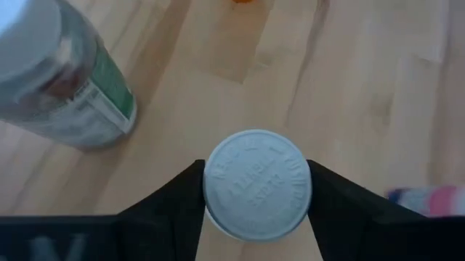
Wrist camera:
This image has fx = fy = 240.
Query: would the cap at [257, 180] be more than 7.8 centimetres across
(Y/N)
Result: N.
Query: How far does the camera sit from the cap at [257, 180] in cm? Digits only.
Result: 9.2
